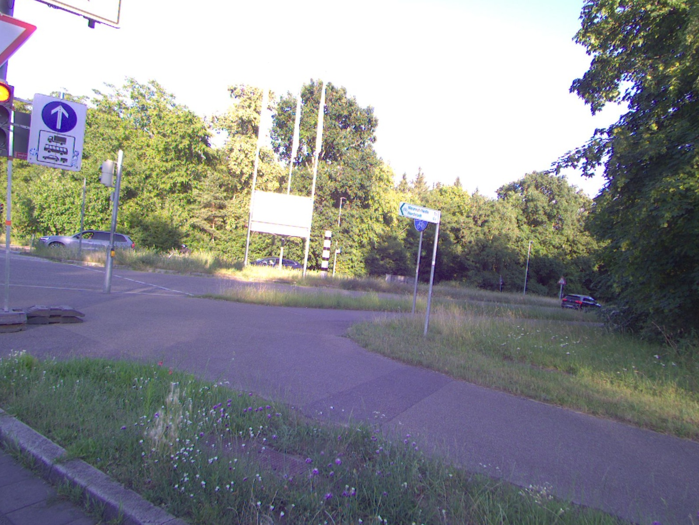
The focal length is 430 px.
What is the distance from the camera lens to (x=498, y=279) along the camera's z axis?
63.7m

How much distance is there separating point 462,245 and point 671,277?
62.8 metres

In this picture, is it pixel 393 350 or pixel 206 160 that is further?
pixel 206 160

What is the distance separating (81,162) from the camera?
626 cm

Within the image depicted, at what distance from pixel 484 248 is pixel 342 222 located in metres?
26.1

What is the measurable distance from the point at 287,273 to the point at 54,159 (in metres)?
19.4

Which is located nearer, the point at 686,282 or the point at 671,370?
the point at 671,370

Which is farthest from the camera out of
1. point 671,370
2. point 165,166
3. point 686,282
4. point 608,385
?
point 165,166

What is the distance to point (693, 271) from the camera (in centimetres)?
988

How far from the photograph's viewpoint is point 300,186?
45955 millimetres

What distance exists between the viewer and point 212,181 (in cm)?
4594

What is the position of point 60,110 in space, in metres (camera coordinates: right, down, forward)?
(-3.91, -1.98, 5.99)

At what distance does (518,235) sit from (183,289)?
59.6 metres

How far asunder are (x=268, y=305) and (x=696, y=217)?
400 inches

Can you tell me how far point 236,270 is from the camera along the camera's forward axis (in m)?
21.9

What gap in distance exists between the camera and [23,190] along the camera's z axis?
130 feet

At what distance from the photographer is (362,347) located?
7495 millimetres

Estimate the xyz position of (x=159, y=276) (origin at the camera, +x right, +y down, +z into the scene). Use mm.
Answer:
(-7814, 564, 17916)

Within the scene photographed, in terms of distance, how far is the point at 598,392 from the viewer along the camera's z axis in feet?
19.2

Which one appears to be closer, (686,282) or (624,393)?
(624,393)

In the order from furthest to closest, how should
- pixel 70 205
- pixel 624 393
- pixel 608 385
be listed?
1. pixel 70 205
2. pixel 608 385
3. pixel 624 393

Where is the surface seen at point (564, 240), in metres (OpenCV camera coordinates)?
(36.45, -3.52, 72.21)

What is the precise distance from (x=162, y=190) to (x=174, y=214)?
26.7 ft
